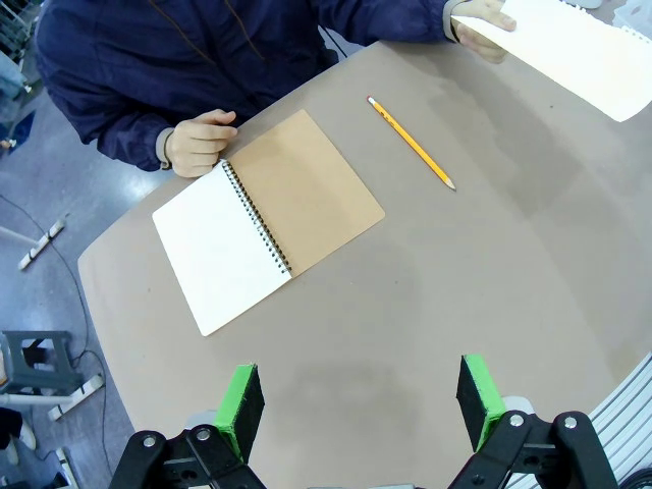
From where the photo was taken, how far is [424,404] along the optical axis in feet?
1.232

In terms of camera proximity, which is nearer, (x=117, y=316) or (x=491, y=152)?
(x=491, y=152)

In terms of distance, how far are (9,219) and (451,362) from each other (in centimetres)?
277.9

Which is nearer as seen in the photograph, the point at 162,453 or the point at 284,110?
the point at 162,453

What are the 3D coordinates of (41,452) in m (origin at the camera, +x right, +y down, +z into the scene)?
(-1.618, 1.157, 1.403)

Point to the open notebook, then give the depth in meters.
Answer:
(267, 216), 0.474 meters

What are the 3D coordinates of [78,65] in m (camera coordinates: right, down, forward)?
(-0.363, -0.270, 0.407)

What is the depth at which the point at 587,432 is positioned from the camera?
0.243 feet

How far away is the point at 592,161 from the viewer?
15.59 inches

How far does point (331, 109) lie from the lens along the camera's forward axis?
49.8cm

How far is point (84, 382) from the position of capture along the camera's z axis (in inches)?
55.95

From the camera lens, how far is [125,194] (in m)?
1.628

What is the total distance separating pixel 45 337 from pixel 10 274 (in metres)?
0.823

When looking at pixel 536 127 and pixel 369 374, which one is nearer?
pixel 369 374

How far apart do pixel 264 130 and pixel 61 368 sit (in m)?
1.610

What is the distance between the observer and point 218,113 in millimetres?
477

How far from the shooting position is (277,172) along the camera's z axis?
1.602 feet

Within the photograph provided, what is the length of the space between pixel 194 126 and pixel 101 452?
1675mm
